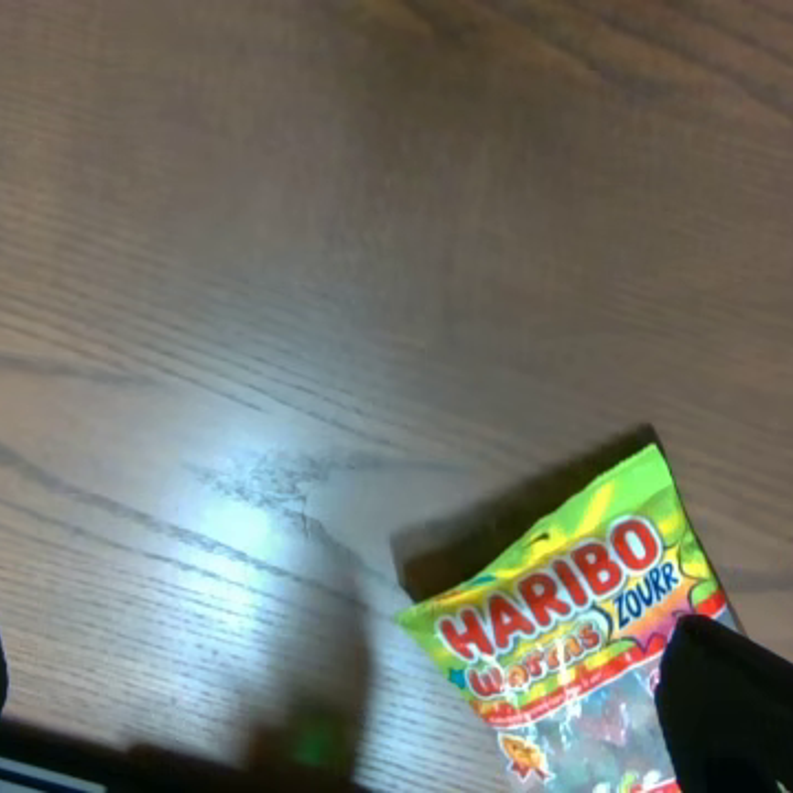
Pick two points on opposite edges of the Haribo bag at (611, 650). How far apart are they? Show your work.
Physical span ≈ 12.4 cm
Edges: (497, 729), (715, 580)
Span in the image = √((715 − 497)² + (729 − 580)²) = 264 px
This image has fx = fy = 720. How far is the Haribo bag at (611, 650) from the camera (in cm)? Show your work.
Distance from the camera = focal length × physical span / span in the image = 720 × 12.4 / 264 = 33.8 cm
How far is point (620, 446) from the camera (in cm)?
33.3
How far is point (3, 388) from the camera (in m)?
0.346
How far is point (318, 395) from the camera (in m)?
0.338
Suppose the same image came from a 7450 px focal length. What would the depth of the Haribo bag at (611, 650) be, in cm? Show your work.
Distance from the camera = focal length × physical span / span in the image = 7450 × 12.4 / 264 = 349.9 cm
